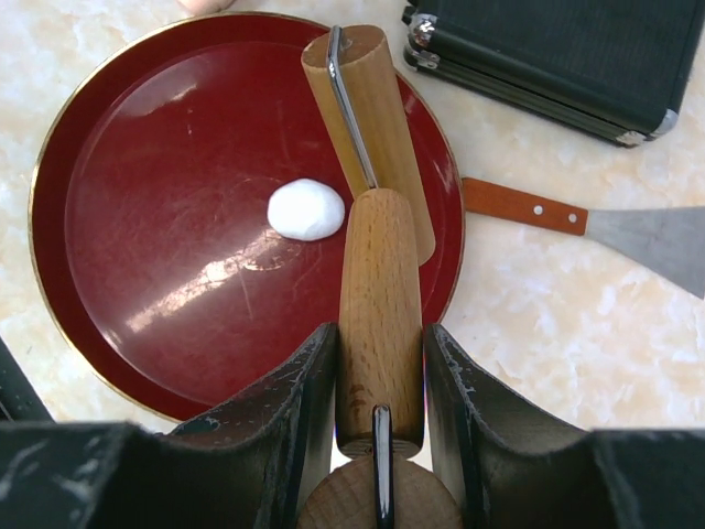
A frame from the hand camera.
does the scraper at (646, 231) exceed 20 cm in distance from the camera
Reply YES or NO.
YES.
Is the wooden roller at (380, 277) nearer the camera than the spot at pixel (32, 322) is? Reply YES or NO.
YES.
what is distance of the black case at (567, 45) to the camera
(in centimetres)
Approx. 32.1 cm.
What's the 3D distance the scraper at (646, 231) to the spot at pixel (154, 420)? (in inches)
Approx. 16.5 in.
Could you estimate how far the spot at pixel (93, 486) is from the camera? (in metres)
Approx. 0.033 m.
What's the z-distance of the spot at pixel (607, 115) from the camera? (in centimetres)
Approx. 33.3 cm.
